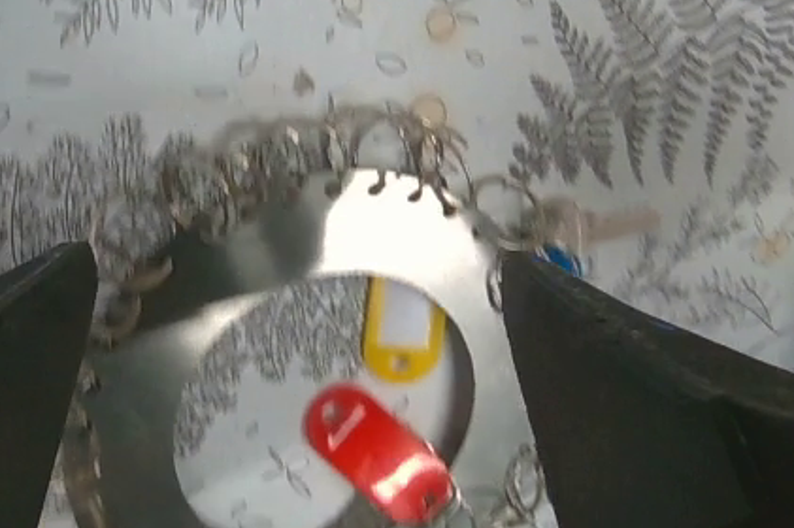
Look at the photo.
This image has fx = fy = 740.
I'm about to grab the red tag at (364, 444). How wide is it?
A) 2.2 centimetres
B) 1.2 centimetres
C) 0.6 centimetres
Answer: A) 2.2 centimetres
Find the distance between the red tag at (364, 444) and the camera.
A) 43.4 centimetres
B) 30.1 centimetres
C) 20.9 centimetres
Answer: C) 20.9 centimetres
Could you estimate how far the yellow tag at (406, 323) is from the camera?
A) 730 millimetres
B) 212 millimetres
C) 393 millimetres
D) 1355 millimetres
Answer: B) 212 millimetres
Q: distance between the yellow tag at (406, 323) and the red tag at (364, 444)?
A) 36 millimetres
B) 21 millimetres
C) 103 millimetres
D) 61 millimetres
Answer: A) 36 millimetres
